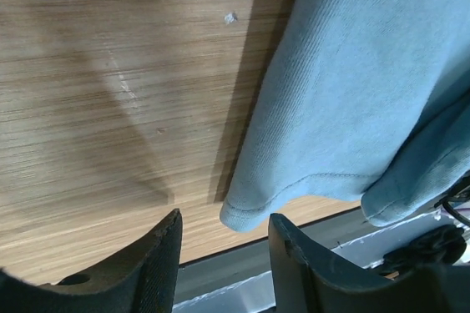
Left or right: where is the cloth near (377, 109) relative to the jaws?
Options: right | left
right
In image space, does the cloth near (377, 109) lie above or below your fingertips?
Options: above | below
above
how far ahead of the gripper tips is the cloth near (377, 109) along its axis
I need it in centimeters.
1.7 centimeters
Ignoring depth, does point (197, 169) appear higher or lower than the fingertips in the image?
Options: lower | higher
higher
